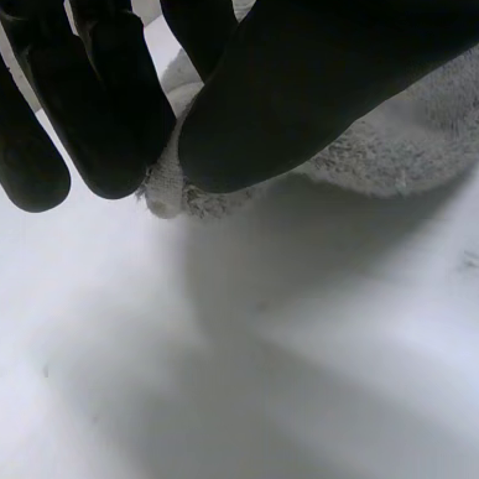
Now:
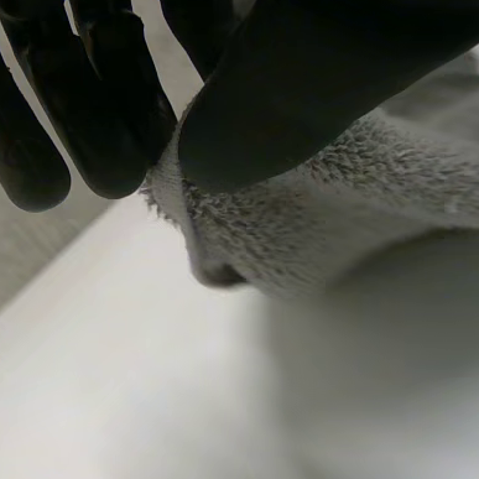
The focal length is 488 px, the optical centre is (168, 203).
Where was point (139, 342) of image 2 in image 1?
[58, 224]
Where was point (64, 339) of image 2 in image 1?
out of view
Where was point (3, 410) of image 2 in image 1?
out of view
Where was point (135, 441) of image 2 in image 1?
[41, 314]
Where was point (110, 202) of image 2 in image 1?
hidden
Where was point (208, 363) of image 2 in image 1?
[127, 239]
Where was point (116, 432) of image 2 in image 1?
[23, 308]
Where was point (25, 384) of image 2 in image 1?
out of view
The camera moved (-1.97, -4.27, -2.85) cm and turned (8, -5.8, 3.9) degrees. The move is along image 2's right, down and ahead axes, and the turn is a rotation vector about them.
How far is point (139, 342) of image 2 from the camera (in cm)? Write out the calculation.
In image 1: (58, 224)
Lens distortion: small
With the camera's turn undone = (58, 224) rotated by (-8, 5.8, -3.9) degrees = (112, 298)
Shift in y = 298 - 342 = -44 px
Pixels from centre = 298 - 203 = 95 px
Depth = (focal length * move down - pixels from centre * move ahead) / shift = (488 * (-4.27) - 95 * (-2.85)) / (-44) = (-2083.76 - (-270.75)) / (-44) = -1813.01 / (-44) = 41.2 cm
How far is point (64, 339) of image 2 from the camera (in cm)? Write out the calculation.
In image 1: out of view, so can't triangulate
Estimated depth ~ 50.6 cm
